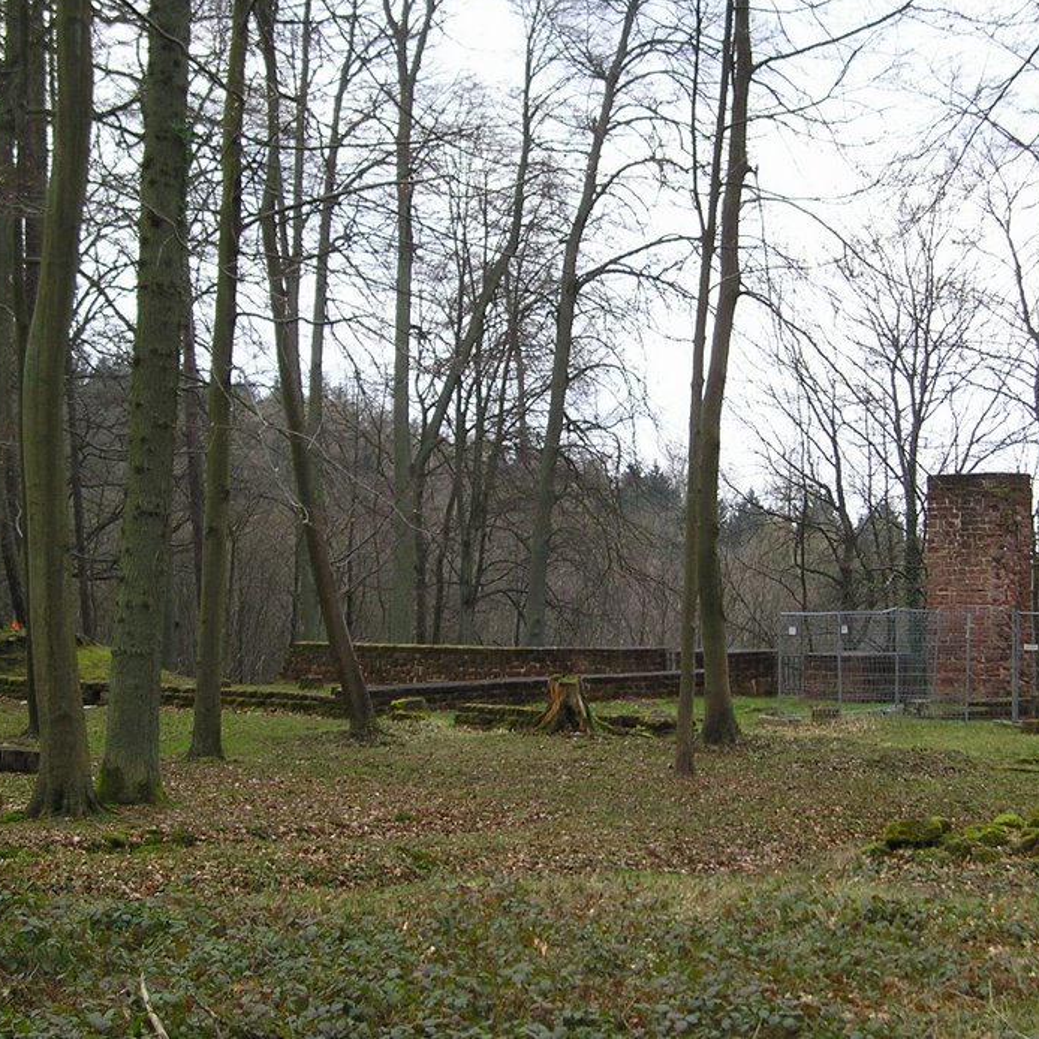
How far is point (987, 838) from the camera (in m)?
9.359
